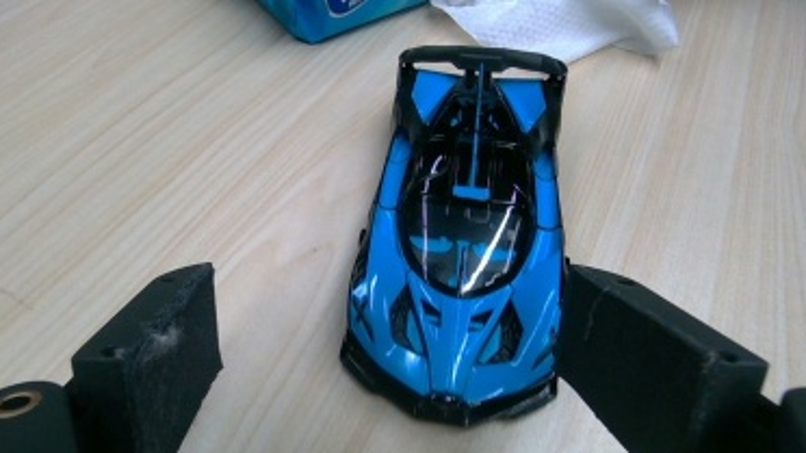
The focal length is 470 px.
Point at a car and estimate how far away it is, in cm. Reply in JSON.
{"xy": [460, 265], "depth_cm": 14.6}
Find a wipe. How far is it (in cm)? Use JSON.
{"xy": [562, 29], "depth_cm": 25.2}
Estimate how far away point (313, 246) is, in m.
0.184
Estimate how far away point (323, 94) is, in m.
0.239
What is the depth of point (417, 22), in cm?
27.4
